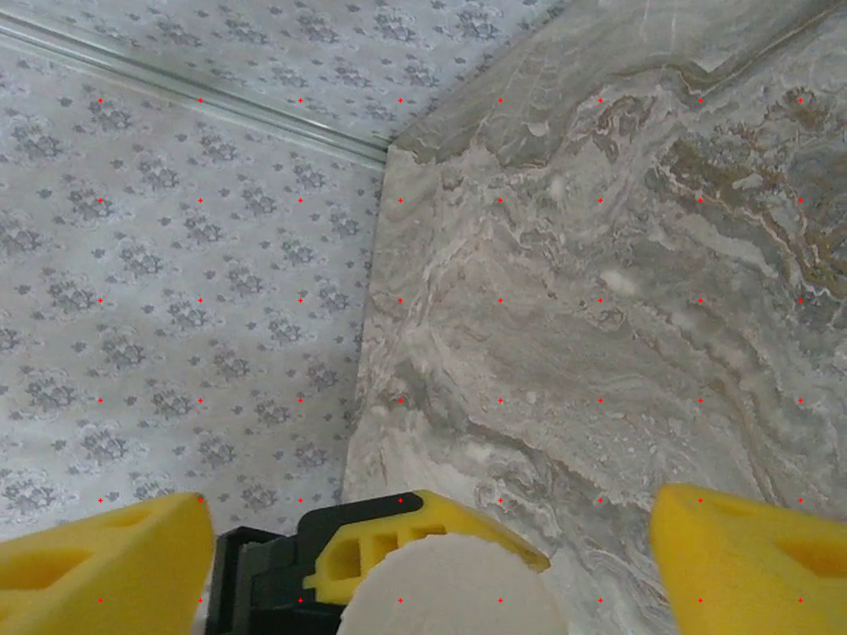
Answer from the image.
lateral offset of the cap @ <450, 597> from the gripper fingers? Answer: 0.003 m to the right
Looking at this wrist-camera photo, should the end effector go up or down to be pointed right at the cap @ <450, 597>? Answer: down
